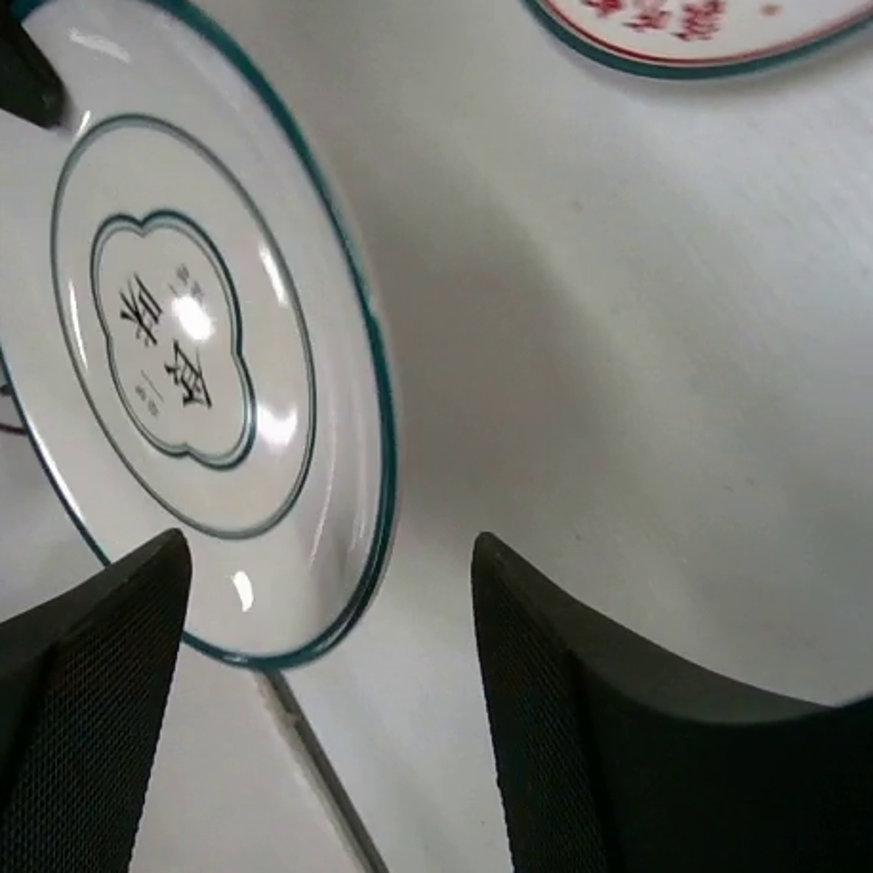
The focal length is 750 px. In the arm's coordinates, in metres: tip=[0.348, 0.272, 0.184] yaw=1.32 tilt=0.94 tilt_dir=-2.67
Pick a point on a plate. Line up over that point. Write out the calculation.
Plate: at (182, 311)
Spot straight below the gripper: (380, 530)
Offset right in the picture ~ -0.073 m
Offset up in the picture ~ 0.044 m
Picture right, in the arm's axes = (cos(yaw), sin(yaw)) = (cos(1.32), sin(1.32)) = (0.248, 0.969)
Picture up, in the arm's axes = (-sin(yaw), cos(yaw)) = (-0.969, 0.248)
Move = offset right * picture right + offset up * picture up = -0.073 * (0.248, 0.969) + 0.044 * (-0.969, 0.248) = (-0.061, -0.060) m
Goal = tip + move = (0.348, 0.272) + (-0.061, -0.060) = (0.287, 0.212) m
Length of the move = sqrt((-0.061)**2 + (-0.060)**2) = 0.086 m
Lined up to begin with (within 0.02 m)? 0.086 >= 0.02, so no
